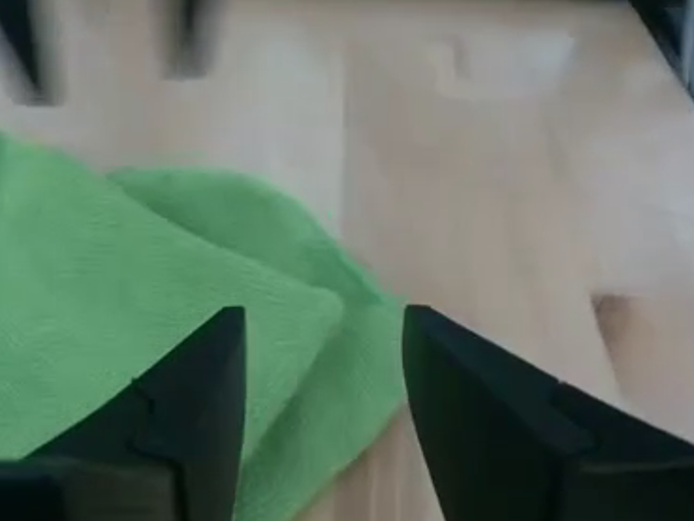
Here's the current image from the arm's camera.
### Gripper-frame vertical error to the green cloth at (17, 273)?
26 millimeters down

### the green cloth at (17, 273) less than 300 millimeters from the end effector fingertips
yep

